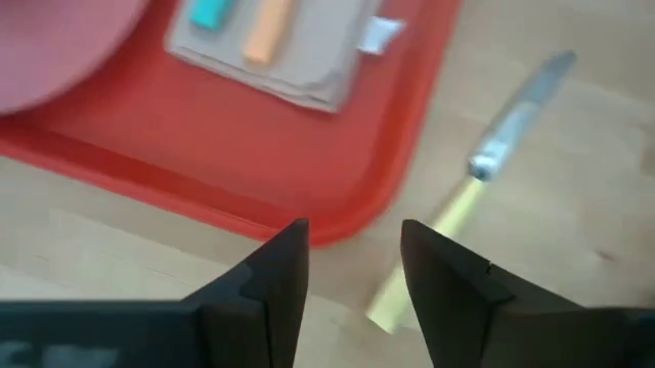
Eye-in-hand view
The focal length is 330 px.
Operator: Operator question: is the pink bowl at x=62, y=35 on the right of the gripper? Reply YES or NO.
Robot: NO.
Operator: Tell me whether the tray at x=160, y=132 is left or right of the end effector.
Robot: Left.
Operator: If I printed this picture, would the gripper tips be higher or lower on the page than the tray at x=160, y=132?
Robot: Lower.
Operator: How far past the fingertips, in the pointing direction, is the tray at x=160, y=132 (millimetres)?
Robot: 126 millimeters.
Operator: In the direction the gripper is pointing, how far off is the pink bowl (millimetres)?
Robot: 154 millimeters.
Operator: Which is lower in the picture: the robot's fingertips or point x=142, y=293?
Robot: Point x=142, y=293.
